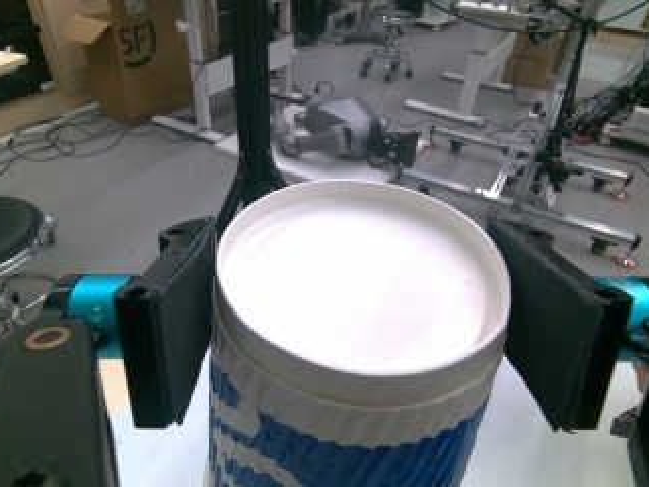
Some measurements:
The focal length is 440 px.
Prompt: How far away from the viewer does the spot at (581, 179) sit? (in mm)
Response: 2222 mm

Prompt: how far away is the spot at (258, 283) from the camera in this shot
(in mm)
Response: 86 mm

Prompt: The spot at (325, 380) — depth? (in mm)
Response: 69 mm

Prompt: The spot at (392, 76): less than 8100 mm from camera?
Response: Yes

Prompt: Checking: how far is the spot at (325, 380) from the spot at (392, 76)? (in mm)
Response: 3495 mm

Prompt: Estimate how far from the lens the spot at (39, 63) is. (in mm)
Response: 2272 mm

Prompt: What's the z-distance of the spot at (558, 311) from the camera? (in mm)
Response: 80 mm

Prompt: Checking: how far is the spot at (203, 325) from the spot at (258, 283)? (in mm)
Response: 15 mm

